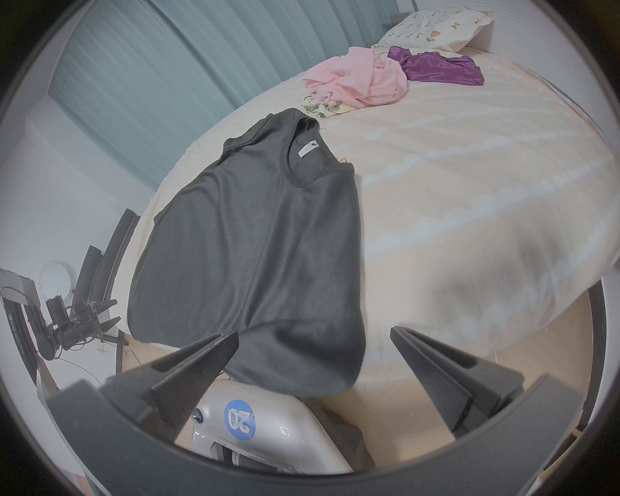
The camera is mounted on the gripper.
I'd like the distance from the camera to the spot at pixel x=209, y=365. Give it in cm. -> 5.8 cm
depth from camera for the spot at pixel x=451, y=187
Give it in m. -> 0.116 m
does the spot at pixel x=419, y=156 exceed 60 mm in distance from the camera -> yes
